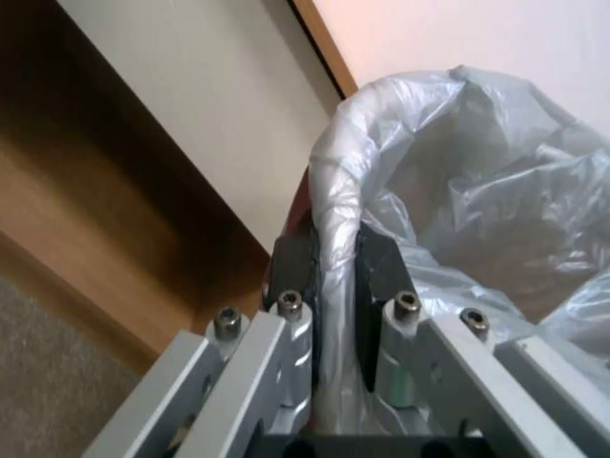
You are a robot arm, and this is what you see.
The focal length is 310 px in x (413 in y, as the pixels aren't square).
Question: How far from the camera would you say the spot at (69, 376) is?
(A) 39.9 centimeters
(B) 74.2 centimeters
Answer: A

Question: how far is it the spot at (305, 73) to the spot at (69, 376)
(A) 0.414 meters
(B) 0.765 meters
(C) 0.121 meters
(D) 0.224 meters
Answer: A

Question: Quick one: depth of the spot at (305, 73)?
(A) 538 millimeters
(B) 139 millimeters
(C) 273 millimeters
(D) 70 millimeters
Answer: C

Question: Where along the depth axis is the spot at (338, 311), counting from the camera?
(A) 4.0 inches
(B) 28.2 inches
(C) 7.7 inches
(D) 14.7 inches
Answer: A

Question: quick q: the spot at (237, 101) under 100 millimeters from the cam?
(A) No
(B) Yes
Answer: A

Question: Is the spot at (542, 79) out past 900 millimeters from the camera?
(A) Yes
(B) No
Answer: B

